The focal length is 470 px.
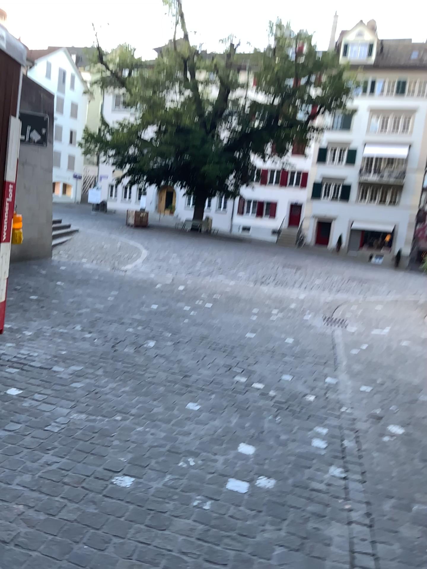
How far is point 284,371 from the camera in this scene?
4457 mm

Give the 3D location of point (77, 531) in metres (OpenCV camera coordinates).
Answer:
(-0.54, 1.01, 1.90)

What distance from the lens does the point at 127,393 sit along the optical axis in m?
3.39

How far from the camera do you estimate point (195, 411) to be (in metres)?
3.26

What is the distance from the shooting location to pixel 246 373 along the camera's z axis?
423cm

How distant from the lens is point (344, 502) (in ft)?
7.98

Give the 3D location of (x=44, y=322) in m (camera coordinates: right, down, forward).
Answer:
(-1.70, 0.45, 4.80)

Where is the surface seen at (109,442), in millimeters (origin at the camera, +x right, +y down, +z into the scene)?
(-580, 918, 2652)

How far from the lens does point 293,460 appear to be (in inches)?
110

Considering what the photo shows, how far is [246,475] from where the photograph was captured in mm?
2535

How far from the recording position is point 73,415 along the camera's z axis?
2.92 meters

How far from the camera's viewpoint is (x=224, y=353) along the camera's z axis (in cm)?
467

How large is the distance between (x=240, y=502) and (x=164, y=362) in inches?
78.1

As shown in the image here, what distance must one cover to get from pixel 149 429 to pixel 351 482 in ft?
3.96

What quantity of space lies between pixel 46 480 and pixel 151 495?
50cm

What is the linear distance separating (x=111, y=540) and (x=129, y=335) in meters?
2.89

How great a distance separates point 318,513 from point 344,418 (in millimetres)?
1351
